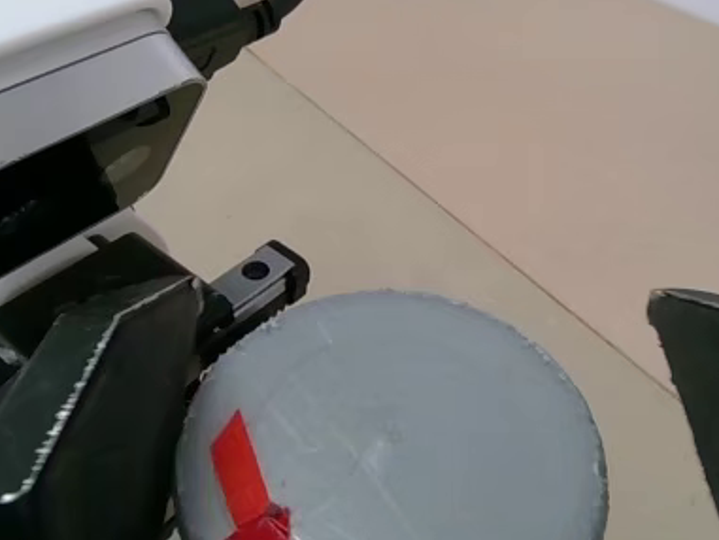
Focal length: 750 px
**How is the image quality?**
The image is fairly well lit but a little soft, with dark areas on the gripper.

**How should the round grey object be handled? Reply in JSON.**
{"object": "round grey object", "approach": "center it between the fingers", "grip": "close slowly on opposite sides", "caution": "avoid scraping its rough rim"}

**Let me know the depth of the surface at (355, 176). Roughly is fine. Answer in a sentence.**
The camera sees the surface at (355, 176) at a depth of 46 centimeters.

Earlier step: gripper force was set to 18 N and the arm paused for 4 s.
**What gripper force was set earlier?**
The gripper force was set to 18 N.

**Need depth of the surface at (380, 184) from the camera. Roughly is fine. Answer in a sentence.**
From where the picture was taken, the surface at (380, 184) is about 46 centimeters away.

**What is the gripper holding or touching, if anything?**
Possibly touching the round grey object

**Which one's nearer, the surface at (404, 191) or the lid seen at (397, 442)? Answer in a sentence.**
Out of the surface at (404, 191) and the lid seen at (397, 442), closest to the camera is the lid seen at (397, 442).

